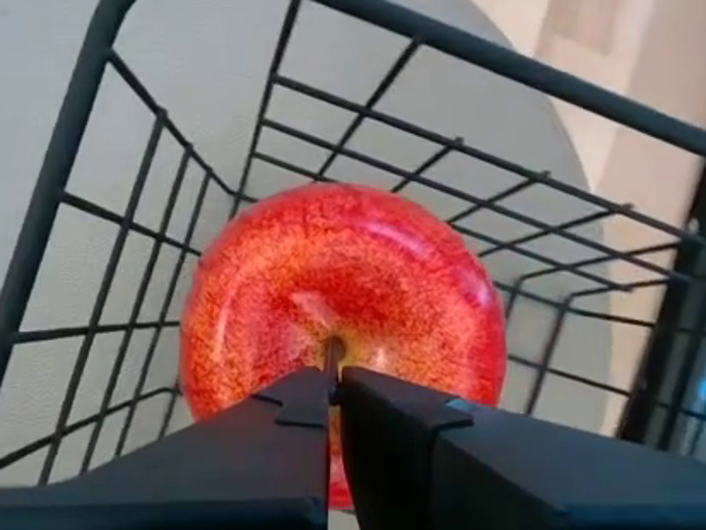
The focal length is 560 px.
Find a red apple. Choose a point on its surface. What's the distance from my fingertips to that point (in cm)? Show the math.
Where the fingertips would meet: at (328, 398), depth ≈ 11.0 cm
Red apple: at (335, 264), depth ≈ 12.6 cm
Forward = object depth - fingertip depth = 12.6 - 11.0 = 1.6 cm
Right of the fingertips ≈ 0.3 cm
Down from the fingertips ≈ -2.8 cm
Straight-line distance = √(forward² + right² + down²) = √(1.6² + 0.3² + (-2.8)²) = 3.2 cm
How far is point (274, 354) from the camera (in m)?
0.124
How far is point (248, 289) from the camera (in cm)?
12.6
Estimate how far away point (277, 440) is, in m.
0.060
